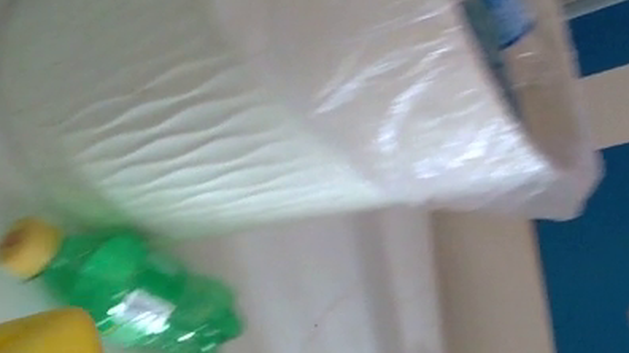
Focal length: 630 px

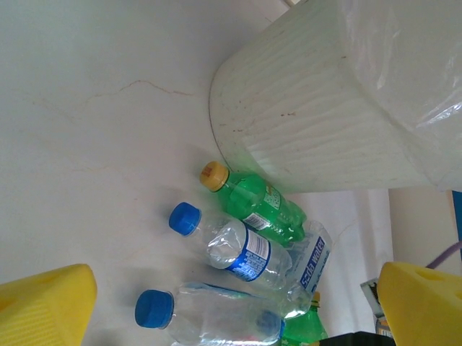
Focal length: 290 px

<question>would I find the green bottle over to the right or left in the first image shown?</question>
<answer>left</answer>
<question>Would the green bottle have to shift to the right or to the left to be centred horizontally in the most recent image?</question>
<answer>left</answer>
